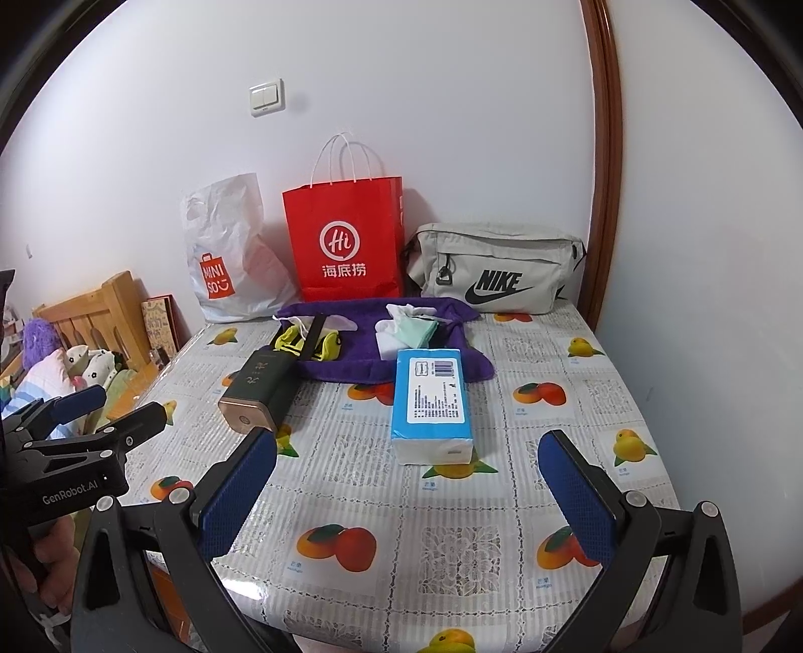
Two boxes are each made to snugly fit one item, the blue tissue pack near column 430, row 425 or the grey Nike pouch near column 497, row 268. Which box is made for the blue tissue pack near column 430, row 425, the bigger box or the smaller box?

the smaller box

If the camera can't move and both are equally far away, which of the white Miniso plastic bag near column 238, row 277 or the blue tissue pack near column 430, row 425 would need a more wide-angle setting to fill the picture?

the white Miniso plastic bag

